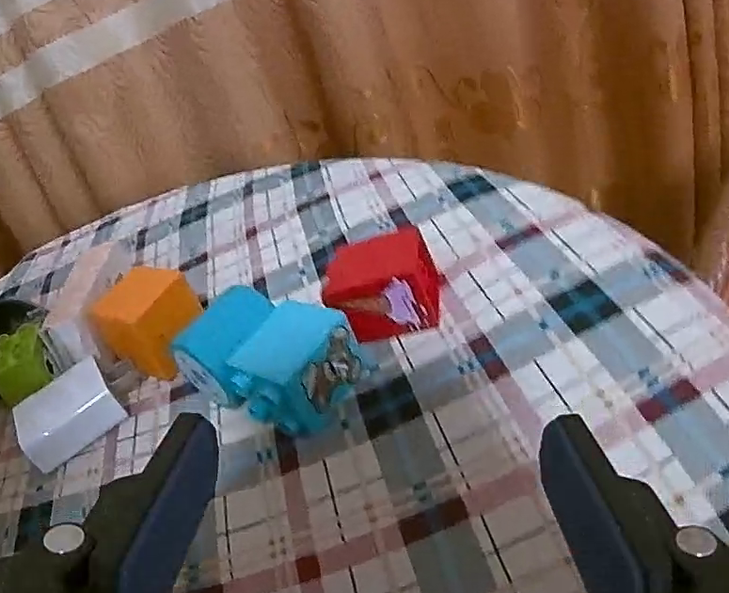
> Tell me if the blue bricks @ x=275, y=365 is nearer to the camera than 30 cm. Answer yes or no.
Yes.
> Distance of the point at x=445, y=276 from the lens in centimeters?
Roughly 25.1 cm.
> At what distance from the camera does the point at x=242, y=46 appear in centimeters?
Roughly 39.5 cm.
> What's the camera depth reading for the point at x=388, y=5 in centimeters?
Roughly 49.2 cm.
> What's the range from the camera to the point at x=94, y=329 in centimeters?
Roughly 26.5 cm.
> Which one is farther, camera-wise: the point at x=147, y=405 or the point at x=89, y=3?
The point at x=89, y=3.
> Straight-line distance, the point at x=147, y=405 to the point at x=242, y=46 in centimeters?
Roughly 27.5 cm.
